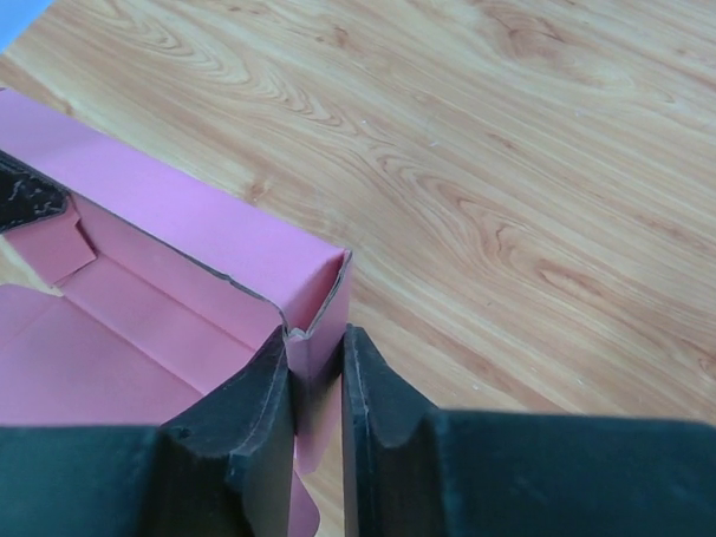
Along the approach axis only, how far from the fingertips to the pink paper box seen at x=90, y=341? Roughly 2.2 centimeters ahead of the tips.
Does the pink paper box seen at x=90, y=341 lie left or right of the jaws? For the pink paper box seen at x=90, y=341, it's left.
